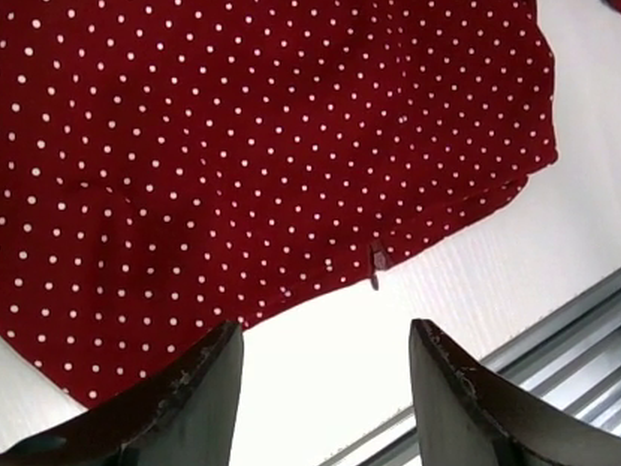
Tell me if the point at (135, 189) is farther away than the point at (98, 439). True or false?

True

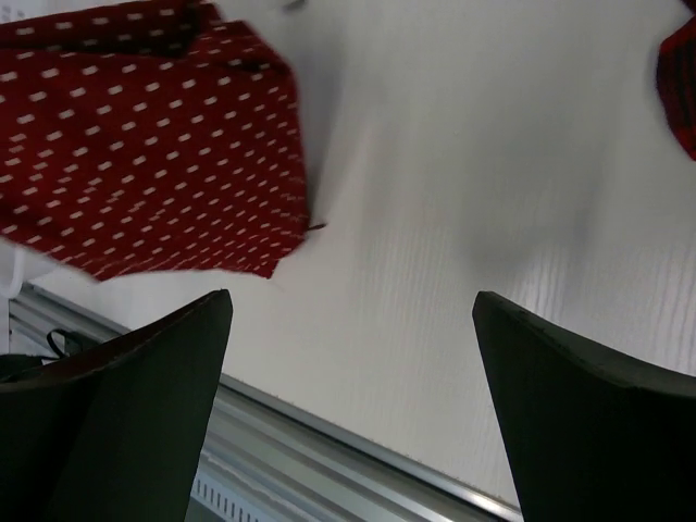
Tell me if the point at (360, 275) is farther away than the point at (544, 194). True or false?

True

